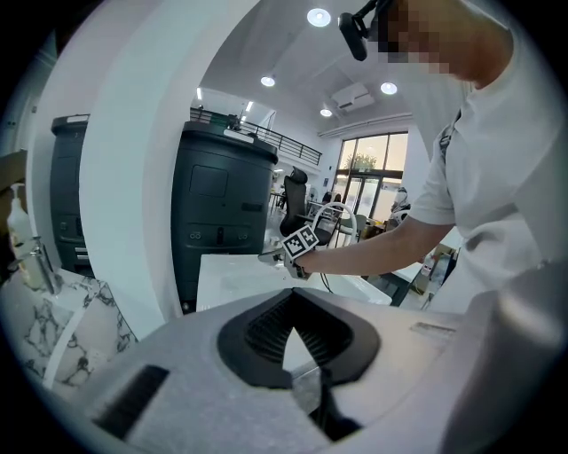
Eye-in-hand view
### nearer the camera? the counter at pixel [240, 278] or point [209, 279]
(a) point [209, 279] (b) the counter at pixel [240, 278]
a

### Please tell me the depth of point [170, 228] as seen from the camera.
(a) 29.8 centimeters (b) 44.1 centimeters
b

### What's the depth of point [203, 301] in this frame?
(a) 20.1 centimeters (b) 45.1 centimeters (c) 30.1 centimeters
c

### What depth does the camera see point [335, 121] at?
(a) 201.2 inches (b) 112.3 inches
a

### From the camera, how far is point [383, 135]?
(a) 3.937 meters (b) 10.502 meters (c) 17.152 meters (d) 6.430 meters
a

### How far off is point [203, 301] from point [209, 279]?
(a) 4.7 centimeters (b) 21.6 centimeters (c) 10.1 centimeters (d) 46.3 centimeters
c

